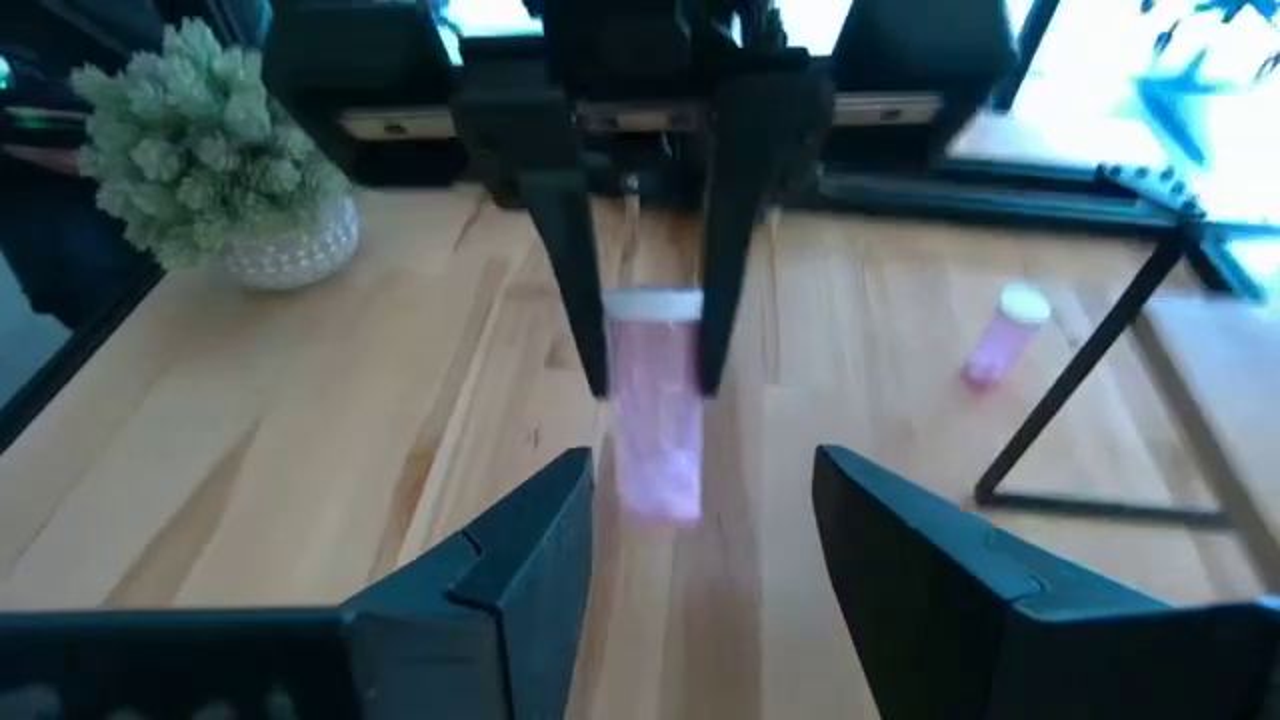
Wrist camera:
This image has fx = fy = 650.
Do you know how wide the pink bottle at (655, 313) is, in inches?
about 0.9 inches
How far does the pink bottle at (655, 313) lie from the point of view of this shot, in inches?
about 6.4 inches
